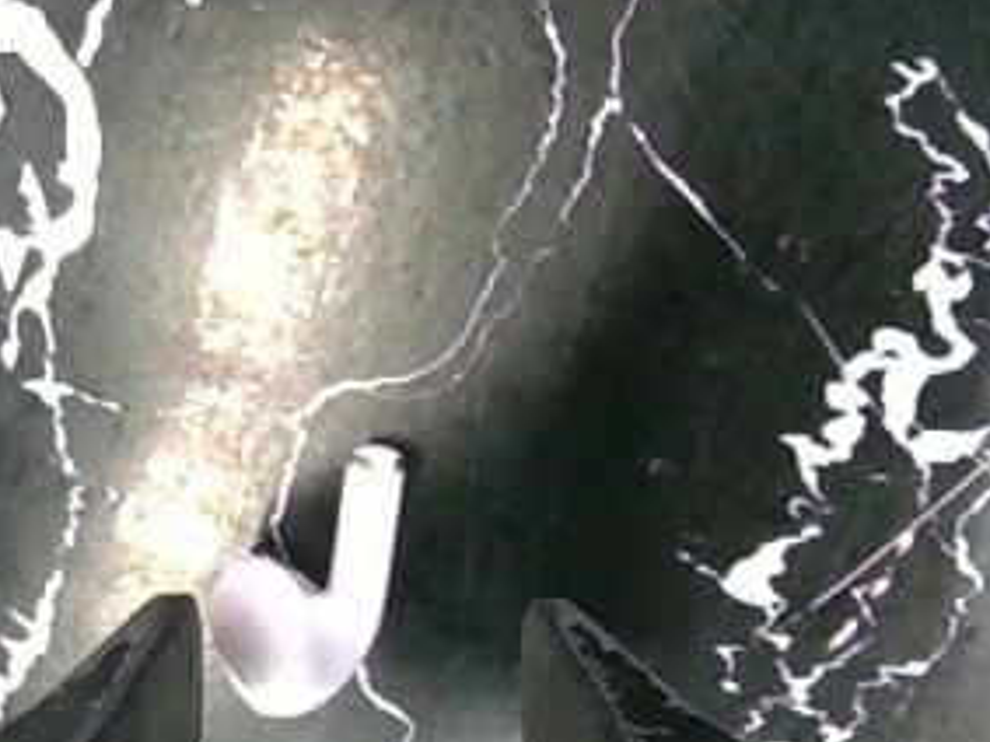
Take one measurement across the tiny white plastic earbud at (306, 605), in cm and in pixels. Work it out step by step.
Real size ≈ 2.7 cm
Endpoints: (231, 681), (397, 515)
Size in pixels = √((397 − 231)² + (681 − 515)²) = 235 px
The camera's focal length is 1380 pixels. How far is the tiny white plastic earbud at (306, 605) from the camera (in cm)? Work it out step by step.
Depth = focal length × real size ÷ size in pixels = 1380 × 2.7 ÷ 235 = 15.9 cm
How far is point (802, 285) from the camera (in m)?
0.14
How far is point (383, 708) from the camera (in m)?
0.16
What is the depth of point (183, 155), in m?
0.15
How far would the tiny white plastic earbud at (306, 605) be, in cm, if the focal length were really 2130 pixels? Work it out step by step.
Depth = focal length × real size ÷ size in pixels = 2130 × 2.7 ÷ 235 = 24.5 cm
